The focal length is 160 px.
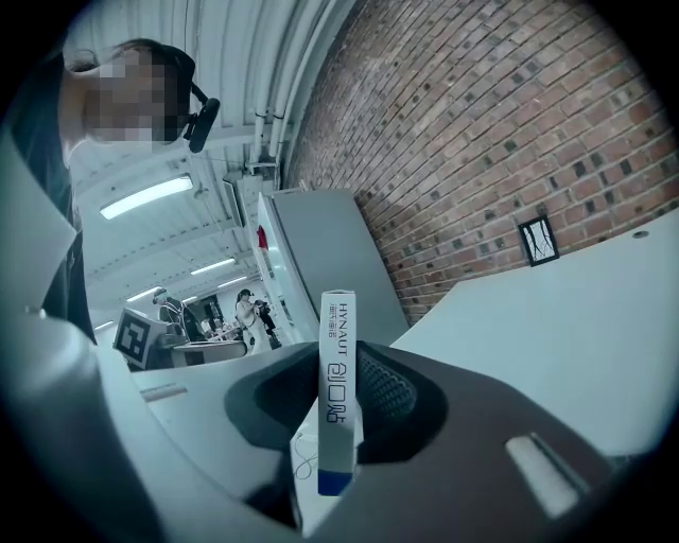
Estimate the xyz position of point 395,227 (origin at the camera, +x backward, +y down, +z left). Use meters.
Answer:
(-0.868, -0.215, -0.316)

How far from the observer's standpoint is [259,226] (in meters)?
0.890

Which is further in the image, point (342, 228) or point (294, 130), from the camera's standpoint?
point (294, 130)

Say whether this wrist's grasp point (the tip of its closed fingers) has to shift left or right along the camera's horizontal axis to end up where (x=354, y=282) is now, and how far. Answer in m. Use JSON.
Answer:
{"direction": "right", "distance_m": 0.087}

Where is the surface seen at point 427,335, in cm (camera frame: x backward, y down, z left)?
(-39.7, 19.9, -24.6)

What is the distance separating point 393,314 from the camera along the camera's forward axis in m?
0.883

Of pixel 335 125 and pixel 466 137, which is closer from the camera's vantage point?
pixel 466 137

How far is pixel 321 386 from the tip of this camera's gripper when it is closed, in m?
0.031

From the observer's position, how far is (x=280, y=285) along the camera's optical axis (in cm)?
97.3

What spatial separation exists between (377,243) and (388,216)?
0.206 m

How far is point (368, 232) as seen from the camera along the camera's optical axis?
95.3 centimetres

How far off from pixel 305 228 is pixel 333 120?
0.895 m

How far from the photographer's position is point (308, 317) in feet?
2.239

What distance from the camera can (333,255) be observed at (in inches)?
32.06

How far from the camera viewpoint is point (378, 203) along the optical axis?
911 mm

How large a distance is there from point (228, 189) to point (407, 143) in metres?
2.170

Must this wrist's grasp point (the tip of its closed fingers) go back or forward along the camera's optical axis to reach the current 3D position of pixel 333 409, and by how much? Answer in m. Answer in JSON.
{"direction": "back", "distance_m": 0.025}

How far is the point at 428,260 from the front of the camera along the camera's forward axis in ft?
2.486

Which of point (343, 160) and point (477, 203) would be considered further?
point (343, 160)

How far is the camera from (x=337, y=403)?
84 mm

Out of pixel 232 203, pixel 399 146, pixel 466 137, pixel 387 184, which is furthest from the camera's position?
pixel 232 203

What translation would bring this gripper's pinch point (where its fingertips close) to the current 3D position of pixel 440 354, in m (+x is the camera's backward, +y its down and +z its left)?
(-0.189, 0.147, -0.233)

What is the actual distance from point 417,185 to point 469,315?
60.3 cm

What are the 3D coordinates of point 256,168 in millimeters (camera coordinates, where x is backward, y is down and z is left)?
(-1668, -1201, 1029)

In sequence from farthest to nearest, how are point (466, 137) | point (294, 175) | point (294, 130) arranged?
1. point (294, 175)
2. point (294, 130)
3. point (466, 137)

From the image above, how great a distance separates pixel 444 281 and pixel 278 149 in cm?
191.6

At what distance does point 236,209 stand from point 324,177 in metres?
1.731
